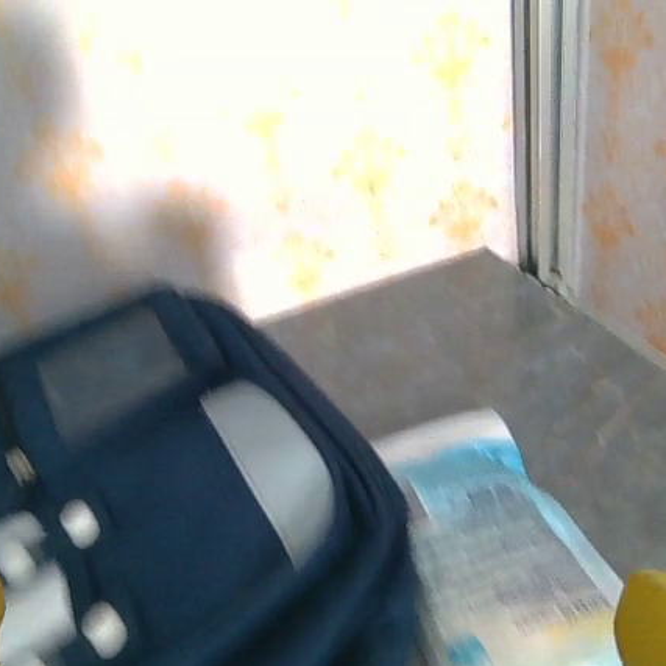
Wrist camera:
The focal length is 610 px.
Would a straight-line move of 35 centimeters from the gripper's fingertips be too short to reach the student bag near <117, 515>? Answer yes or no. No
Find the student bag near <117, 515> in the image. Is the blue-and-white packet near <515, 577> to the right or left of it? Right
